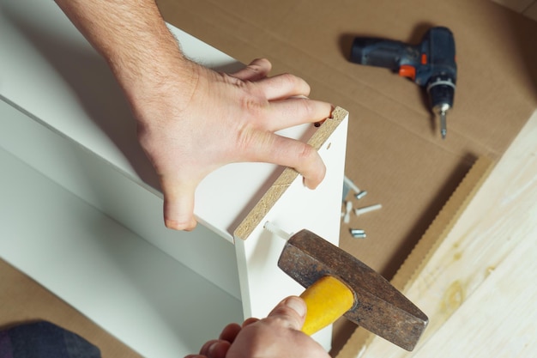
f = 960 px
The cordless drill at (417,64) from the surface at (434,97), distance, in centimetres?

around 6.9 cm

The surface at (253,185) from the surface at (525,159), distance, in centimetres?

around 60.4 cm

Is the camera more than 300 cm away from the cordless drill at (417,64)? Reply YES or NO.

NO

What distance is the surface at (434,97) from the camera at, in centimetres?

around 137.4 cm

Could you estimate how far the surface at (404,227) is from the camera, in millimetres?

around 1318 mm

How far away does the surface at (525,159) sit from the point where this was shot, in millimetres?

around 1370 mm

